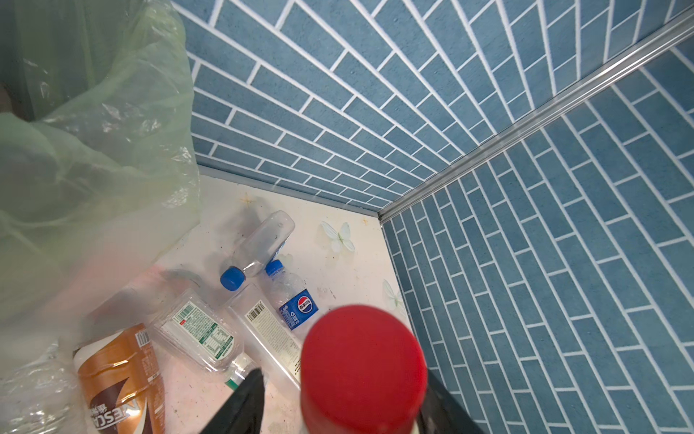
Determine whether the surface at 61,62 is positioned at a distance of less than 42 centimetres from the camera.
Yes.
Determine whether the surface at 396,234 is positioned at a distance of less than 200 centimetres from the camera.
Yes.
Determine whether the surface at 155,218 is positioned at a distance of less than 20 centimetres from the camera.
Yes.
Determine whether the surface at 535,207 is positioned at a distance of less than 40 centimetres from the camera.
No.
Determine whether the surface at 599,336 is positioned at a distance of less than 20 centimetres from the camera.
No.
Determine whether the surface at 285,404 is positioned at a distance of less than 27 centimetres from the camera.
No.
